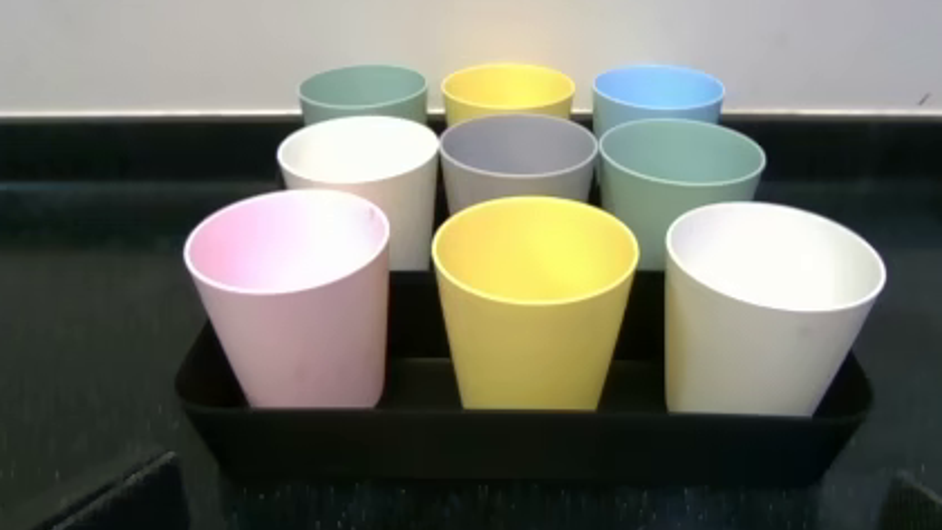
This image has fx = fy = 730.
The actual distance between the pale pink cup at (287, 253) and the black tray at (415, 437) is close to nine centimetres.
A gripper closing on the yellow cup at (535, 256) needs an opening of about seven centimetres.
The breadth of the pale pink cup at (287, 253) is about seven centimetres.
